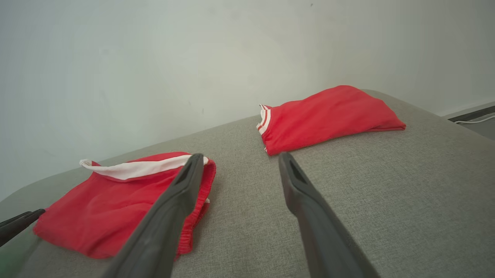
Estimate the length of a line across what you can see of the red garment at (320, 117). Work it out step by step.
Physical span: about 17.8 cm
Edge pixels: (258, 129), (386, 105)
Span in the image = sqrt((386 - 258)^2 + (129 - 105)^2) = 130 px
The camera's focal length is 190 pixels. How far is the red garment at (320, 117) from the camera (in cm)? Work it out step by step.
Distance from the camera = focal length * physical span / span in the image = 190 * 17.8 / 130 = 26.0 cm
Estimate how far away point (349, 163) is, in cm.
21.4
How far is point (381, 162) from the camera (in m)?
0.21
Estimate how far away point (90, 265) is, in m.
0.17
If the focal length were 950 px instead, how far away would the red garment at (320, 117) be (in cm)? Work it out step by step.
Distance from the camera = focal length * physical span / span in the image = 950 * 17.8 / 130 = 130.1 cm
